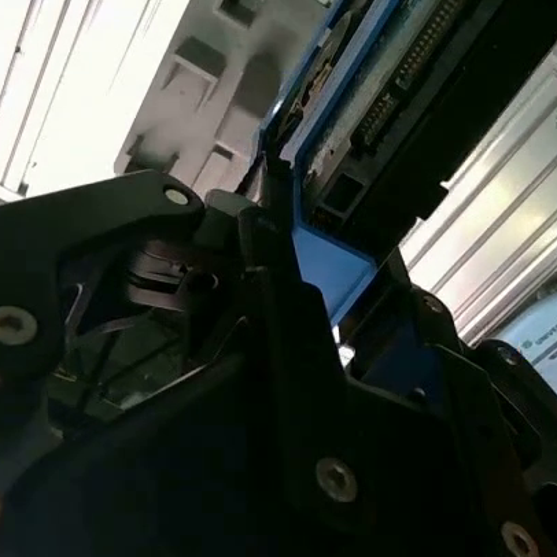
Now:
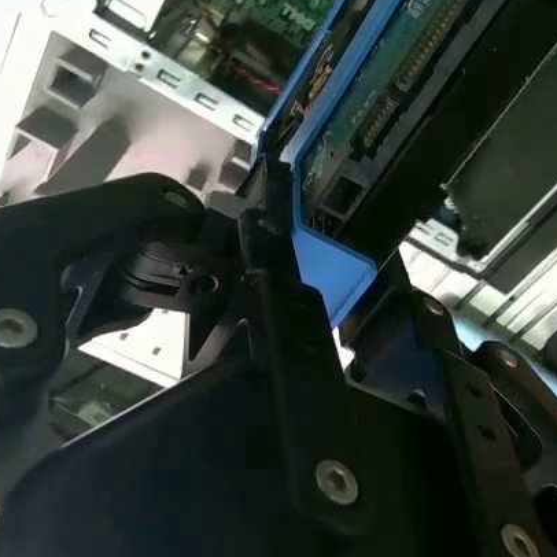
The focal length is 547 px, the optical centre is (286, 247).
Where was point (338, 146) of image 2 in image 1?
moved
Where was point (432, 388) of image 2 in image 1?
on the gripper
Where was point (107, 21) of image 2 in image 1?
out of view
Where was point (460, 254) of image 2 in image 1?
out of view
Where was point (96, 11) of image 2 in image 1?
out of view
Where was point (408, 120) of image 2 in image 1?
moved
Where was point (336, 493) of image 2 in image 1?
on the gripper
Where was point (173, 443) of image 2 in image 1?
on the gripper
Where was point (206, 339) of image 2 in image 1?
on the gripper
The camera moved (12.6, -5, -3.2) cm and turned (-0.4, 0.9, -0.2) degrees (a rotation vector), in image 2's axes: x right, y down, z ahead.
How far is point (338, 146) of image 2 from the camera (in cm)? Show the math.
In image 1: it moved, so can't triangulate
Depth ≈ 13.3 cm
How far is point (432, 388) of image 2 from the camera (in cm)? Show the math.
In image 1: it moves with the camera, so can't triangulate
Depth ≈ 9.7 cm
